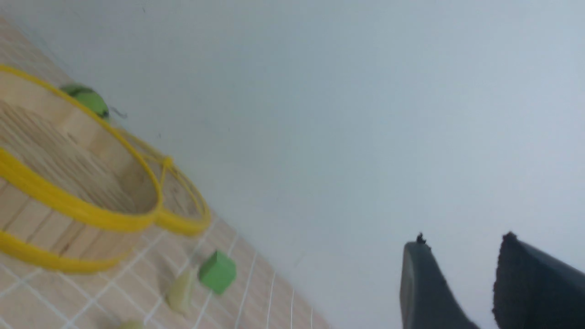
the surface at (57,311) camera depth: 329 mm
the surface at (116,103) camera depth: 753 mm
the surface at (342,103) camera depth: 734 mm
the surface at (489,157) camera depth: 735 mm
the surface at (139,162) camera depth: 519 mm
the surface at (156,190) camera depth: 487 mm
